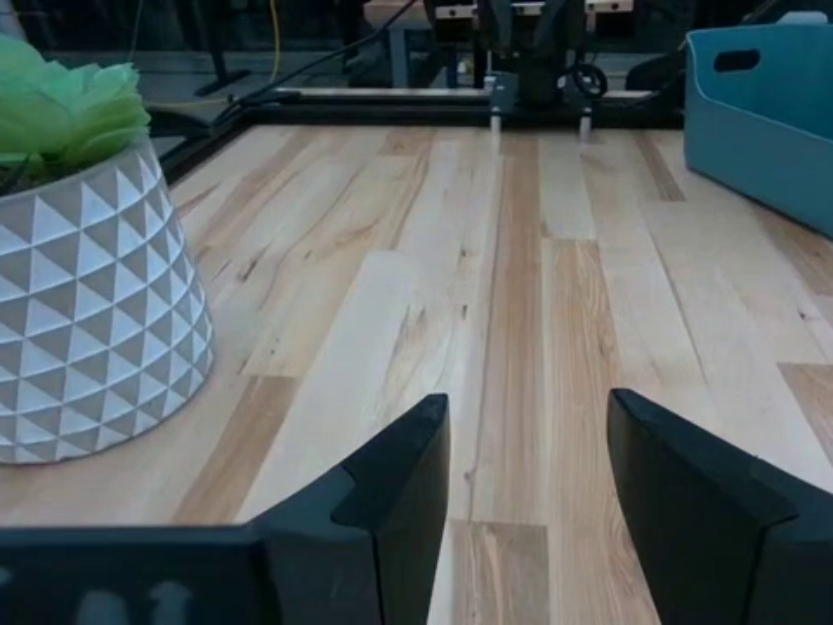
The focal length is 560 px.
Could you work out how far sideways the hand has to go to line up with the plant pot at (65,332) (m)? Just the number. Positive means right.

-0.183

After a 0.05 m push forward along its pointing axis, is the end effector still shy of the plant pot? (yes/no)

Yes.

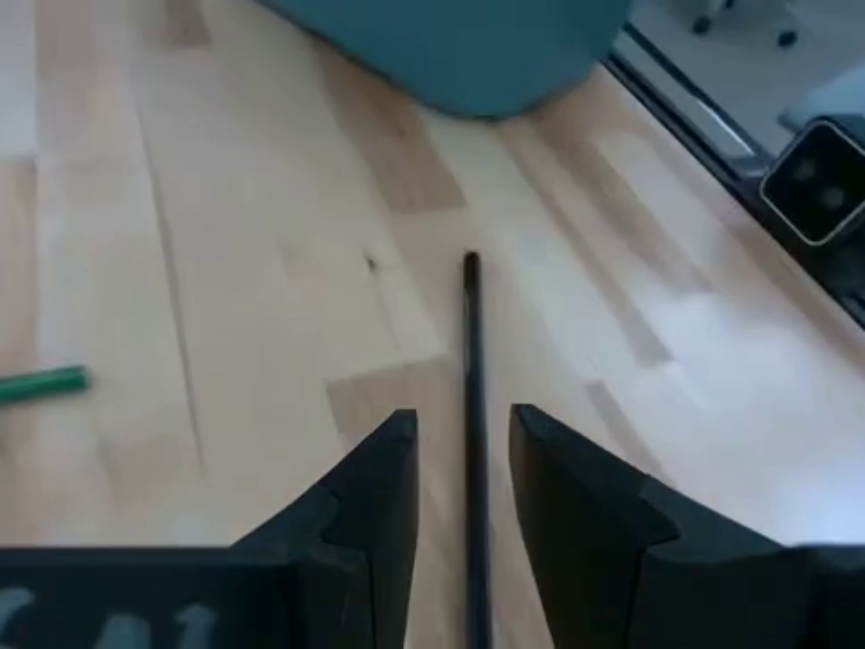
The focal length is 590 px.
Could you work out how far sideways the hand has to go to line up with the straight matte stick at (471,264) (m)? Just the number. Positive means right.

+0.016

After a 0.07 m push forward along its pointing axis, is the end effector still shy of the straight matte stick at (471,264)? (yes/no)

Yes.

